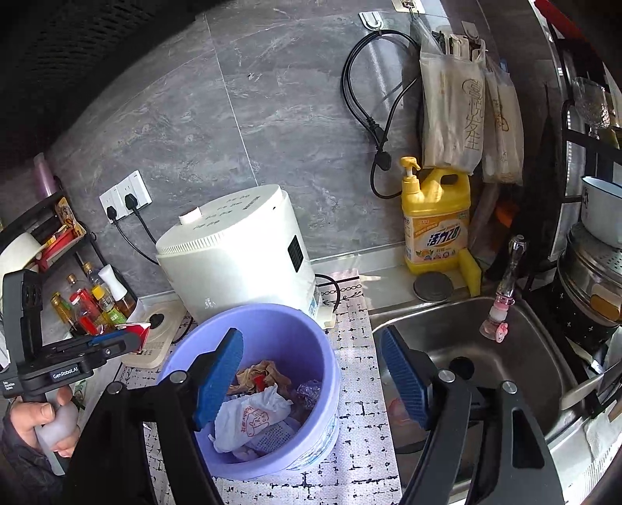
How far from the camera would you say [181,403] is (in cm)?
6.4

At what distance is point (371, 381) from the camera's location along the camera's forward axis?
32.7 cm

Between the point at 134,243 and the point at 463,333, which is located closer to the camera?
the point at 463,333

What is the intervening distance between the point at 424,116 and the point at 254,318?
1.454 ft

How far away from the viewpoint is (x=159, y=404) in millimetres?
59

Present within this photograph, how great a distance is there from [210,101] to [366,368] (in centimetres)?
55.2

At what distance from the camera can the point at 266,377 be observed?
0.286 metres

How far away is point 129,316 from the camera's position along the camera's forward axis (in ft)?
1.829

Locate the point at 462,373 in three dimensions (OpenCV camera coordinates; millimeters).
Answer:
(309, 219, 380)

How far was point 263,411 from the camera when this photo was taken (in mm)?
219

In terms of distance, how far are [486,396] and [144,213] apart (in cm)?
64.9

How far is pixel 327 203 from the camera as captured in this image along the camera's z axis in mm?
468

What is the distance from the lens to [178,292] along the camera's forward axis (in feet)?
1.040

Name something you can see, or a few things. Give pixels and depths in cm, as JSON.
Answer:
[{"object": "purple bin", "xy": [311, 326], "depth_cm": 22.6}, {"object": "yellow soap bottle", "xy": [435, 221], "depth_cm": 39.4}, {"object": "white wrapper", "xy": [248, 419], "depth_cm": 21.3}]

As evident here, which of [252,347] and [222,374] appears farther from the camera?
[252,347]

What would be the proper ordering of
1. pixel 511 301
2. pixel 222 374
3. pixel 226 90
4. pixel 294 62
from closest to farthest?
pixel 222 374 < pixel 511 301 < pixel 294 62 < pixel 226 90

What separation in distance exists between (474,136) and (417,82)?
0.478ft

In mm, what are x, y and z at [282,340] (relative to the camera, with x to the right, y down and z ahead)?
(-34, 90, 279)
